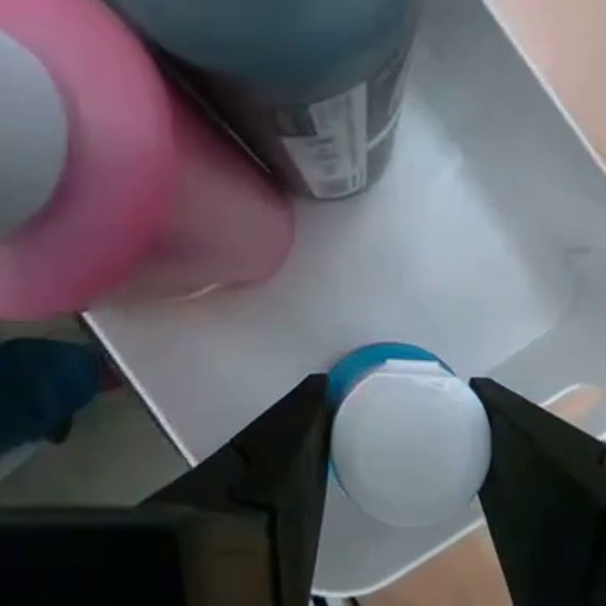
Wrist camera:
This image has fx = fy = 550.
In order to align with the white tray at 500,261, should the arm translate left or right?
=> right
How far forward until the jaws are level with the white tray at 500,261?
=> ~107 millimeters
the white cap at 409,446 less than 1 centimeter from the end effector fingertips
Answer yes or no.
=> no
